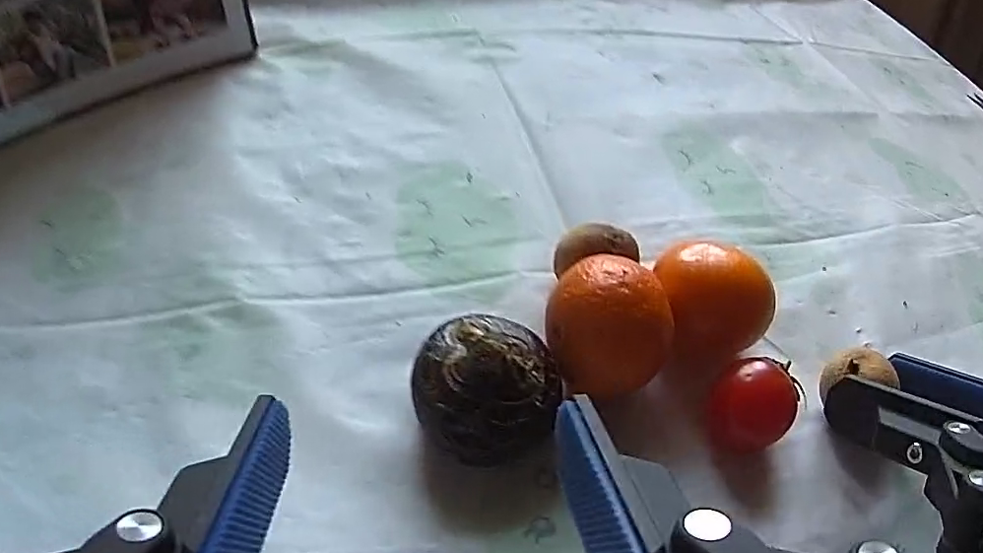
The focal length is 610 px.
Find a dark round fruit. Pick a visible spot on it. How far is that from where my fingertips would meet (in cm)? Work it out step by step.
Where the fingertips would meet: pixel (417, 416), depth ~ 13.1 cm
Dark round fruit: pixel (487, 386), depth ~ 15.0 cm
Ahead = object depth - fingertip depth = 15.0 - 13.1 = 1.9 cm
Right of the fingertips ~ 1.7 cm
Down from the fingertips ~ -0.3 cm
Total distance = sqrt(ahead**2 + right**2 + down**2) = sqrt(1.9**2 + 1.7**2 + (-0.3)**2) = 2.6 cm
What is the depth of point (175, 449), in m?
0.158
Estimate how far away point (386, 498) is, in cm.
15.0
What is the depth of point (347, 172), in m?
0.247
